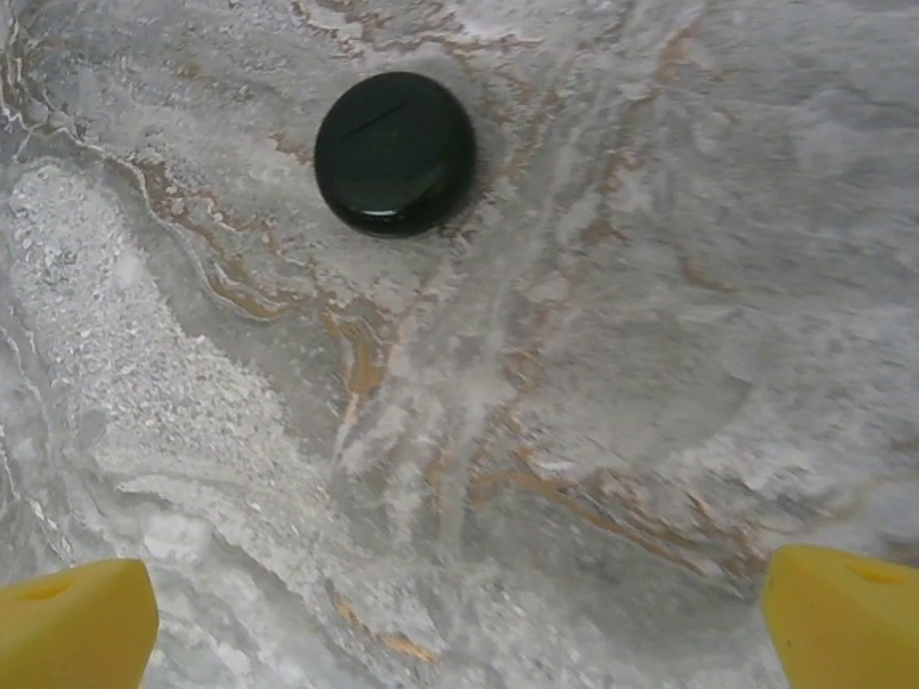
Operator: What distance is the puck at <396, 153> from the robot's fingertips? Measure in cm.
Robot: 12.3 cm
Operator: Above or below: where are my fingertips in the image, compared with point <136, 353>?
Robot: below
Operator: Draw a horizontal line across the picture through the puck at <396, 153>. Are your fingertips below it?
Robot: yes
